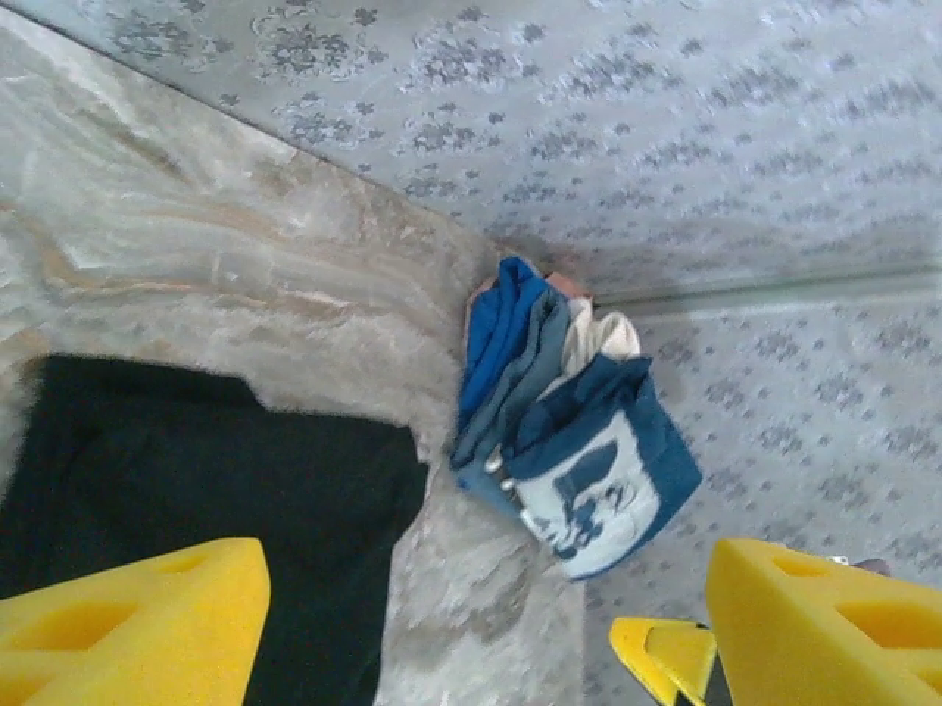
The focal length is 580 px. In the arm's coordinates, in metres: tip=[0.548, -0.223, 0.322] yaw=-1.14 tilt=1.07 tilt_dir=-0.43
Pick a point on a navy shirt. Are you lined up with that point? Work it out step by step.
Navy shirt: at (589, 456)
Where the gripper would land if lowered straight down: left of the image
Offset right in the image ≈ 0.408 m
Offset up in the image ≈ 0.012 m
Image right, in the arm's axes = (cos(yaw), sin(yaw)) = (cos(-1.14), sin(-1.14)) = (0.418, -0.909)
Image up, in the arm's axes = (-sin(yaw), cos(yaw)) = (0.909, 0.418)
Move = offset right × image right + offset up × image up = 0.408 × (0.418, -0.909) + 0.012 × (0.909, 0.418) = (0.181, -0.366) m
Target = tip + move = (0.548, -0.223) + (0.181, -0.366) = (0.729, -0.589) m
Length of the move = √(0.181² + (-0.366)²) = 0.408 m
Lined up (within 0.02 m)? 0.408 ≥ 0.02, so no
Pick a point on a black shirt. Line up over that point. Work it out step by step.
Black shirt: at (208, 500)
Where the gripper would land if lowered straight down: left of the image
Offset right in the image ≈ 0.095 m
Offset up in the image ≈ -0.009 m
Image right, in the arm's axes = (cos(yaw), sin(yaw)) = (cos(-1.14), sin(-1.14)) = (0.418, -0.909)
Image up, in the arm's axes = (-sin(yaw), cos(yaw)) = (0.909, 0.418)
Move = offset right × image right + offset up × image up = 0.095 × (0.418, -0.909) + (-0.009) × (0.909, 0.418) = (0.032, -0.090) m
Target = tip + move = (0.548, -0.223) + (0.032, -0.090) = (0.580, -0.313) m
Length of the move = √(0.032² + (-0.090)²) = 0.096 m
Lined up before the move (within 0.02 m)? 0.096 ≥ 0.02, so no
